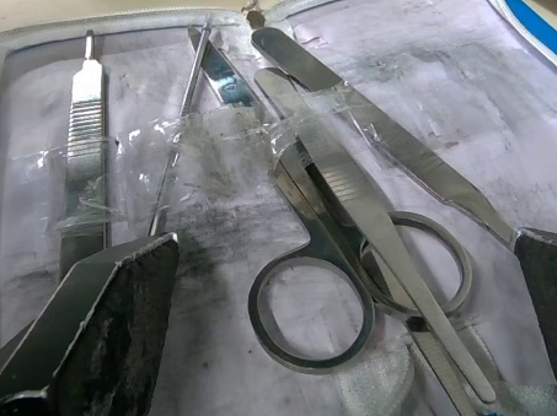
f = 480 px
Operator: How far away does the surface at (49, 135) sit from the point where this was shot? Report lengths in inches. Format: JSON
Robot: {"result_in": 5.3}
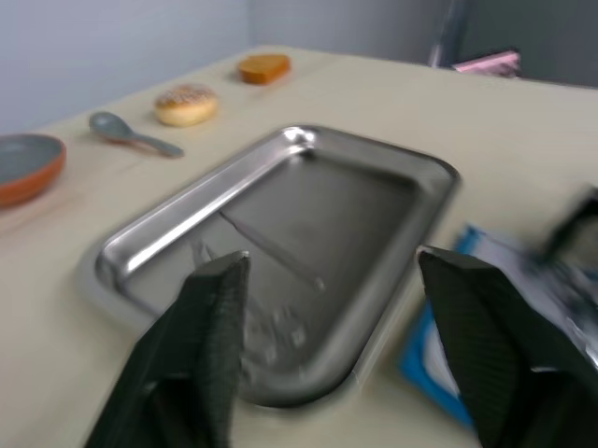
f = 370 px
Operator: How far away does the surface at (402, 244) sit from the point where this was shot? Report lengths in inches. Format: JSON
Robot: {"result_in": 11.1}
